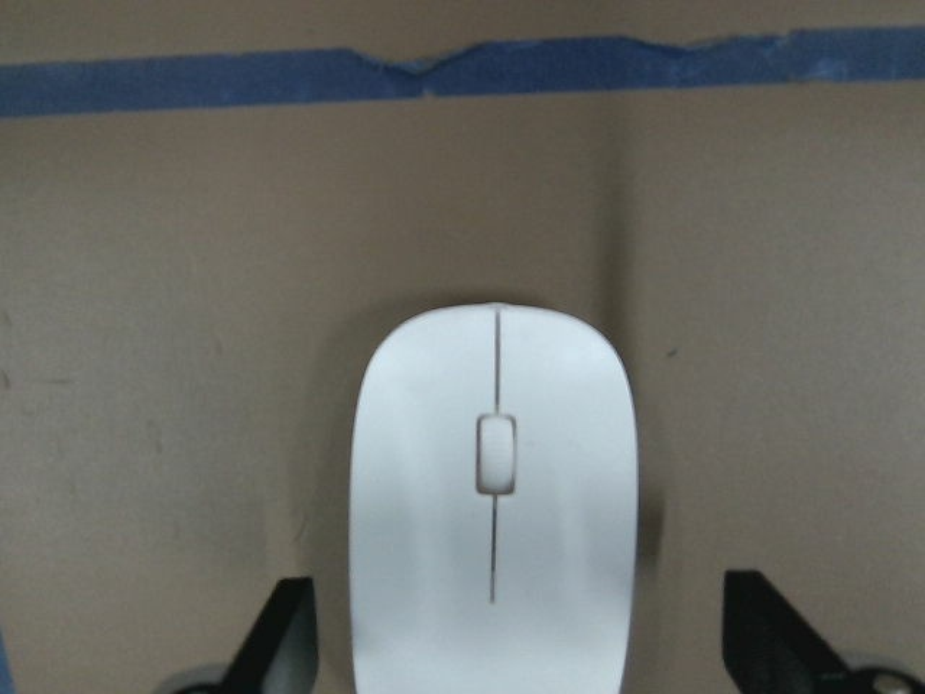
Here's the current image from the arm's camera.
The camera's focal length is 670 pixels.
How far must the end effector travel sideways and vertically to aim directly at the white mouse located at column 492, row 508?
a. 0.6 cm left, then 2.7 cm down
b. 0.6 cm left, then 2.7 cm up
=> b.
